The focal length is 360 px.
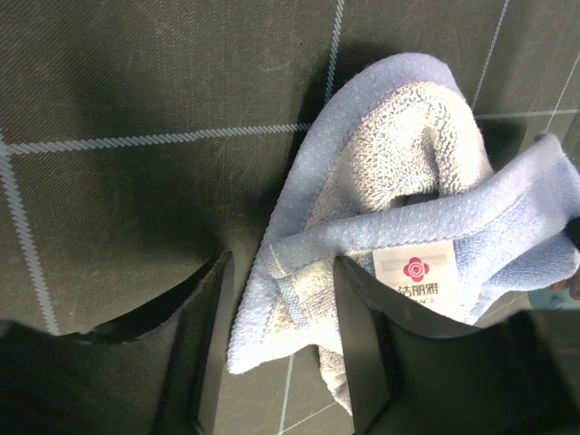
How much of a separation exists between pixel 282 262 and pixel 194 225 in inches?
1.51

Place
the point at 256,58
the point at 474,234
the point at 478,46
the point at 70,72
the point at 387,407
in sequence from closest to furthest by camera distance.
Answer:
1. the point at 387,407
2. the point at 70,72
3. the point at 256,58
4. the point at 474,234
5. the point at 478,46

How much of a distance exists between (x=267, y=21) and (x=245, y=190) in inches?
2.39

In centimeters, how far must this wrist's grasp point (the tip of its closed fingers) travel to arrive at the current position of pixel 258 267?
1.3

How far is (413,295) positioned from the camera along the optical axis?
5.69 inches

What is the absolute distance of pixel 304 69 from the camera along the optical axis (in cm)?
13.2

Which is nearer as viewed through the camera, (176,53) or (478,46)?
(176,53)

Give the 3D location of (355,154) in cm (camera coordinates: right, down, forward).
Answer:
(2.4, -2.4, 13.3)

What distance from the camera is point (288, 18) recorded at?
120mm

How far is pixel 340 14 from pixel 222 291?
108mm

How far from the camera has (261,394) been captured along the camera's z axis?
0.702 ft

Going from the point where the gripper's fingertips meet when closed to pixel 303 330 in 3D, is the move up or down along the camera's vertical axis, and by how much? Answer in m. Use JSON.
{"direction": "down", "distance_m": 0.032}

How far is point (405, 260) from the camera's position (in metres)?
0.139

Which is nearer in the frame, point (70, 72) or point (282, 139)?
point (70, 72)

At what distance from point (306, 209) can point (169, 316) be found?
0.254 feet

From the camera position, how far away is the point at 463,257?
14.7 cm

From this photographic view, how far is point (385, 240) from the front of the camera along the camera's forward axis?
13.7cm

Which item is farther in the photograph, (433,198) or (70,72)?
(433,198)

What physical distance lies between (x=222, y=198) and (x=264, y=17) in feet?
0.211

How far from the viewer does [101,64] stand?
0.098 m

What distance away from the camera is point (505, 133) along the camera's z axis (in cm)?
23.0

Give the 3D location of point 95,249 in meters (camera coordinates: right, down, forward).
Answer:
(-0.066, 0.010, 0.120)

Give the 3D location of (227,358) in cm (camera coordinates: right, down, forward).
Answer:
(-3.2, 6.9, 17.5)

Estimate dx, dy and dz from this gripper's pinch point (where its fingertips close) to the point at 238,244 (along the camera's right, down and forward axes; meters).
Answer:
(-0.019, -0.008, 0.003)

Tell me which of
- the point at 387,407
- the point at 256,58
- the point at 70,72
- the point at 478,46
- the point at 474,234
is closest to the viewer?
the point at 387,407

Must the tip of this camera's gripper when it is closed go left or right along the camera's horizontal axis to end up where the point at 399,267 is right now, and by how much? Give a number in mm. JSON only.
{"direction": "right", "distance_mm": 46}

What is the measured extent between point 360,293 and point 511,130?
0.201 meters
